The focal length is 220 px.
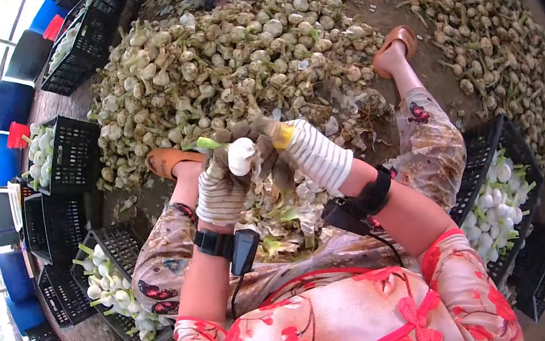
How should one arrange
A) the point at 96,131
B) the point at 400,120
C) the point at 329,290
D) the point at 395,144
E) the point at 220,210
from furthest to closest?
the point at 96,131
the point at 395,144
the point at 400,120
the point at 220,210
the point at 329,290

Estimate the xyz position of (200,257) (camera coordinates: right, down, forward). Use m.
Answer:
(-0.108, 0.129, 0.295)

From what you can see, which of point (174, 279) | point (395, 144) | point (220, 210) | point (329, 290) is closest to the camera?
point (329, 290)

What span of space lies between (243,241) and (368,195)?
7.08 inches

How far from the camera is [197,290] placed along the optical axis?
0.910 feet

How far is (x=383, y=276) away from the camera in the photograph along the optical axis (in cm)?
19.7

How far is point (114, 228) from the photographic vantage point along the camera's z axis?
625mm

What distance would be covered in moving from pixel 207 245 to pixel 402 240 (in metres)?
0.285

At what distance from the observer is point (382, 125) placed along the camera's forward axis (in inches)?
24.47

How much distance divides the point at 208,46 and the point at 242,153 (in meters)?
0.566

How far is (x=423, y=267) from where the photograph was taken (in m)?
0.224

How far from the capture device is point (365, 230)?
0.279 meters

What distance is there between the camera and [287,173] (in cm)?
28.9

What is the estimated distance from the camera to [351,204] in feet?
0.858

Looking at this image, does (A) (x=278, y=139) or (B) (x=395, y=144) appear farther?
(B) (x=395, y=144)

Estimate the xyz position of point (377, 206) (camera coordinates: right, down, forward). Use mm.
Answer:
(132, 43, 248)

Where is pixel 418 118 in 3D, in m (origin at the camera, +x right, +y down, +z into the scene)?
(0.319, -0.118, 0.392)

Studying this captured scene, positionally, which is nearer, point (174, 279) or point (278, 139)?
point (278, 139)

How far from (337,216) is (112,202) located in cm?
91.6

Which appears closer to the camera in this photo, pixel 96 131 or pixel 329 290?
pixel 329 290

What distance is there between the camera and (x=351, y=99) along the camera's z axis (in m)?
0.625

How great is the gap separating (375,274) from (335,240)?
0.185m

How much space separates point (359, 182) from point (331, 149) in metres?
0.050
